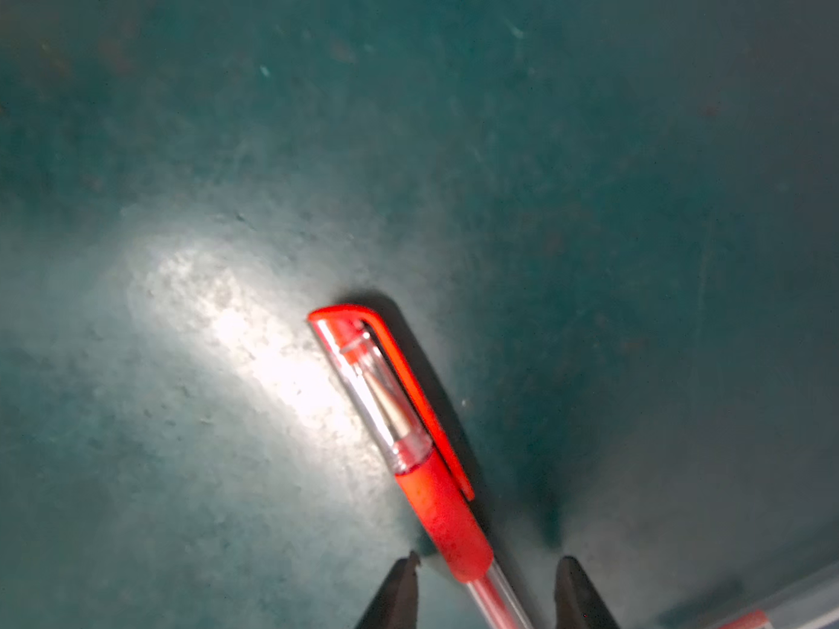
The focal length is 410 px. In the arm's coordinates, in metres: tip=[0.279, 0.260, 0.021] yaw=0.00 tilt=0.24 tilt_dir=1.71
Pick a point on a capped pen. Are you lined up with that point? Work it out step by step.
Capped pen: at (440, 508)
Going straight down, the gripper lands at: (479, 581)
Offset right in the image ≈ -0.009 m
Offset up in the image ≈ 0.018 m
Image right, in the arm's axes = (cos(yaw), sin(yaw)) = (cos(0.00), sin(0.00)) = (1.000, 0.000)
Image up, in the arm's axes = (-sin(yaw), cos(yaw)) = (0.000, 1.000)
Move = offset right × image right + offset up × image up = -0.009 × (1.000, 0.000) + 0.018 × (0.000, 1.000) = (-0.009, 0.018) m
Target = tip + move = (0.279, 0.260) + (-0.009, 0.018) = (0.270, 0.278) m
Distance to move = √((-0.009)² + 0.018²) = 0.02012 m
Lined up (within 0.02 m)? 0.02012 ≥ 0.02, so no
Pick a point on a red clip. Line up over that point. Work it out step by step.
Red clip: at (420, 404)
Going straight down, the gripper lands at: (479, 581)
Offset right in the image ≈ -0.014 m
Offset up in the image ≈ 0.040 m
Image right, in the arm's axes = (cos(yaw), sin(yaw)) = (cos(0.00), sin(0.00)) = (1.000, 0.000)
Image up, in the arm's axes = (-sin(yaw), cos(yaw)) = (0.000, 1.000)
Move = offset right × image right + offset up × image up = -0.014 × (1.000, 0.000) + 0.040 × (0.000, 1.000) = (-0.014, 0.040) m
Target = tip + move = (0.279, 0.260) + (-0.014, 0.040) = (0.265, 0.300) m
Distance to move = √((-0.014)² + 0.040²) = 0.042 m
Lined up before moving (within 0.02 m)? 0.042 ≥ 0.02, so no
